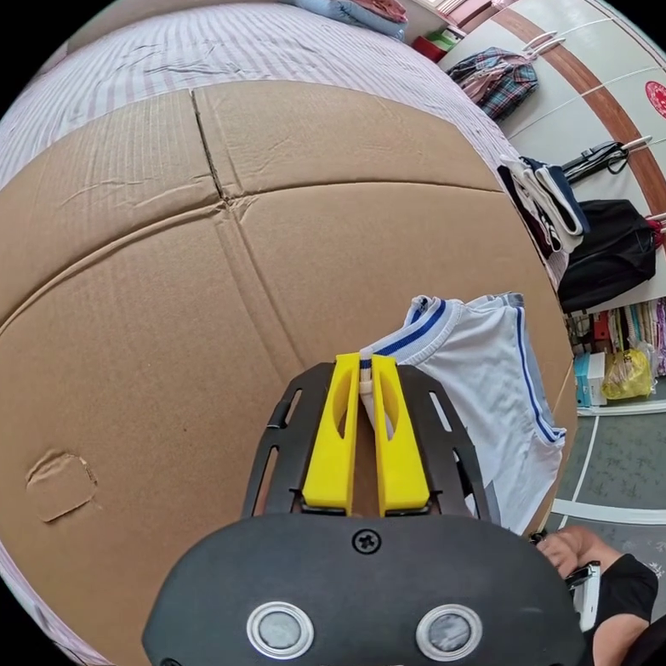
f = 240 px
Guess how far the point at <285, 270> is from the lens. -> 10.5 inches
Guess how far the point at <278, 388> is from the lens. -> 9.3 inches
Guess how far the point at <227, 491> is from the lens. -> 7.6 inches
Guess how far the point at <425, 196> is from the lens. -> 16.0 inches
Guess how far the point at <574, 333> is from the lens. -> 74.4 inches
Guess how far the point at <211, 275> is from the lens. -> 9.2 inches
